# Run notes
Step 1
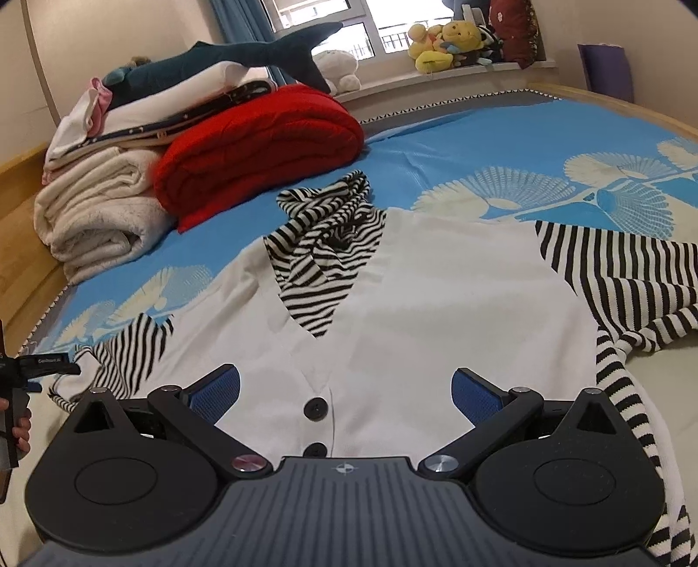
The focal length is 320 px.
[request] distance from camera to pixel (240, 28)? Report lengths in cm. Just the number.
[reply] 133.5
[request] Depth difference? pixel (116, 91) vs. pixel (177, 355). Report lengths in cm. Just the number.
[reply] 38.2
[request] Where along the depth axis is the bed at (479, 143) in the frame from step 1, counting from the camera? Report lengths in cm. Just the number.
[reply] 65.6
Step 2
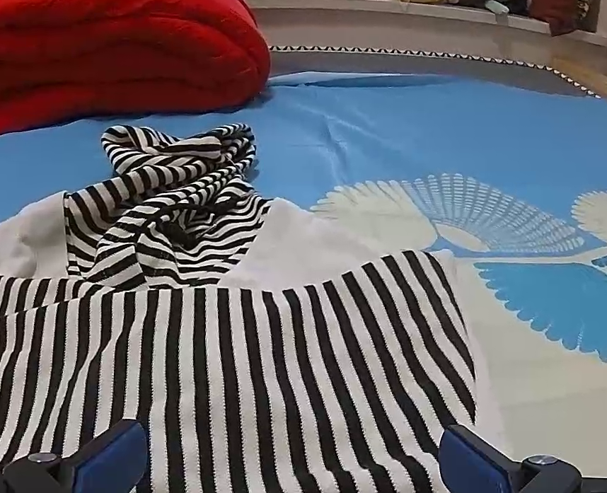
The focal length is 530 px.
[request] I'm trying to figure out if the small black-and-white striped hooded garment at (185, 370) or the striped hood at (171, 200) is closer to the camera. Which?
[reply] small black-and-white striped hooded garment
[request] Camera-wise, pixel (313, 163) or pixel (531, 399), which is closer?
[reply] pixel (531, 399)
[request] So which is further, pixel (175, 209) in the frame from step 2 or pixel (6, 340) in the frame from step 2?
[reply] pixel (175, 209) in the frame from step 2
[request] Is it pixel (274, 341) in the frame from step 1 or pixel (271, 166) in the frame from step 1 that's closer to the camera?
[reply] pixel (274, 341) in the frame from step 1
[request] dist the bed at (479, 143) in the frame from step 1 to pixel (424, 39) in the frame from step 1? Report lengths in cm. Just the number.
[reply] 93.3
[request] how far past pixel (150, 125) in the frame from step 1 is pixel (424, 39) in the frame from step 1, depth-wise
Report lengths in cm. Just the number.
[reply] 35.8
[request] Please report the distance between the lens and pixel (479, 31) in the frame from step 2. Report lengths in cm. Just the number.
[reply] 129.8
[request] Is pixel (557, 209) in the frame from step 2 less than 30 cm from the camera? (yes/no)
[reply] No
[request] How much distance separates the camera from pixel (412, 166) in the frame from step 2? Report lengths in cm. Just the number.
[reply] 62.6
